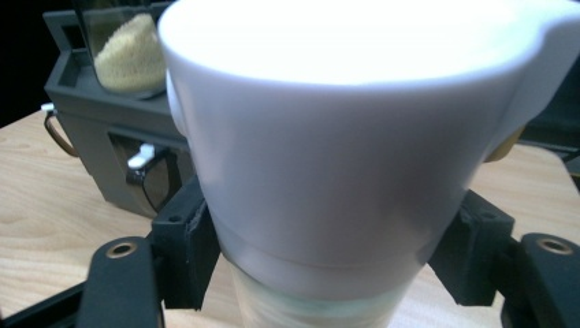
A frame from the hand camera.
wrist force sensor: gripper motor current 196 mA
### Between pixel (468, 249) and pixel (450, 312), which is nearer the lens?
pixel (468, 249)

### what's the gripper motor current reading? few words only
196 mA

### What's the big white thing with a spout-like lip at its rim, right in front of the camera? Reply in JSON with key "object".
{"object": "white cup or pitcher"}

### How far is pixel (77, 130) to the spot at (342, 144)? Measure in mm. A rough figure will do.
268 millimeters

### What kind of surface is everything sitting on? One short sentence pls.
It's a light wood-grain tabletop.

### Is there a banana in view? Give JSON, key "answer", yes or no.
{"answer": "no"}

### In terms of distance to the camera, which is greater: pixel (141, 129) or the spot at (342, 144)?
pixel (141, 129)

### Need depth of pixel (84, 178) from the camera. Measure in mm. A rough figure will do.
339 millimeters

